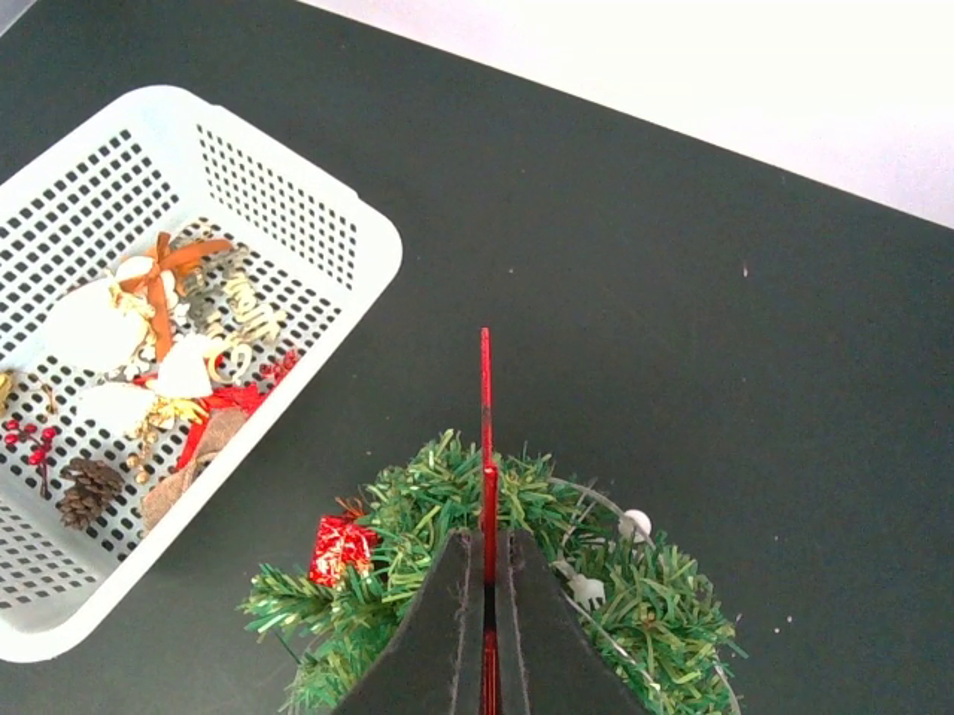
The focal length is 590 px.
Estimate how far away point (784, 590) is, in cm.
45.2
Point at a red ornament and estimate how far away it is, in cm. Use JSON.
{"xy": [343, 542], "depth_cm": 28.7}
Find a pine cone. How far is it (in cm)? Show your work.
Location: (97, 484)
Edge pixels: (61, 516), (105, 464)
Size in pixels = √((105 - 61)² + (516 - 464)²) = 68 px
True size ≈ 4.5 cm
Depth = focal length · true size / size in pixels = 590 · 4.5 / 68 = 39.0 cm
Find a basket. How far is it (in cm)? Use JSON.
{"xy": [164, 160], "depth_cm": 48.8}
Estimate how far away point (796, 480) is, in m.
0.49
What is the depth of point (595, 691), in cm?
5.1
